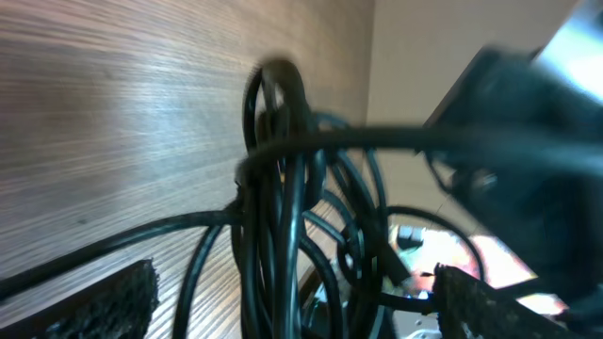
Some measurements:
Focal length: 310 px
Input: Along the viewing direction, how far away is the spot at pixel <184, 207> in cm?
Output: 23.6
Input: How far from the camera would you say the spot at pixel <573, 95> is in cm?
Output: 11.4
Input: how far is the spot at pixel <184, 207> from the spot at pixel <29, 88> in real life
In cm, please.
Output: 12.4
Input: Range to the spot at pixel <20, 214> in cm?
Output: 13.8
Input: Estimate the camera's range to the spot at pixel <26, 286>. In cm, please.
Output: 14.4
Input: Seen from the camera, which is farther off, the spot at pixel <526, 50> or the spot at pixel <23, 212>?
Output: spot at pixel <526, 50>
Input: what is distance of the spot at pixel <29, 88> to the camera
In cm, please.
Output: 13.6
